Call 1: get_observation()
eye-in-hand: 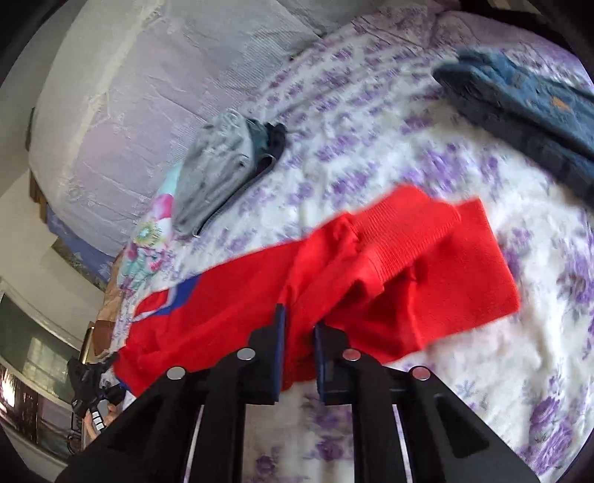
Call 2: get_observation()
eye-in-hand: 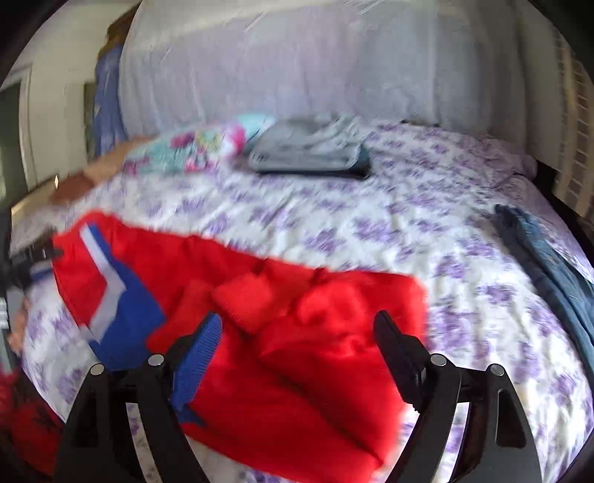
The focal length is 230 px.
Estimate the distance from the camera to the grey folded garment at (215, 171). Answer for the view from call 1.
36.9 centimeters
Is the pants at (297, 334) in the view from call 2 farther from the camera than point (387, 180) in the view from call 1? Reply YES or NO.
NO
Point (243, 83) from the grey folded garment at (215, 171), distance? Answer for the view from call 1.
38.9 centimeters
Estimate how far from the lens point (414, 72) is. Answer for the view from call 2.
50.1 centimeters
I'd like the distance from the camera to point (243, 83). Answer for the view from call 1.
52.5 centimeters
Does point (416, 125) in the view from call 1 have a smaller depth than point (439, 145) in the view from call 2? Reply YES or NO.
YES
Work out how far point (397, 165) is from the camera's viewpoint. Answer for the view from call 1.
18.1 centimeters
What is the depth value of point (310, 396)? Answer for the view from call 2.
11.5 centimeters
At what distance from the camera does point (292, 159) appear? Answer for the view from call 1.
34.5 centimeters
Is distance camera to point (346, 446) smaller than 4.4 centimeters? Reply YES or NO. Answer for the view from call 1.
NO
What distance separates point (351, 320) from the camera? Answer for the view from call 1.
11.5 centimeters
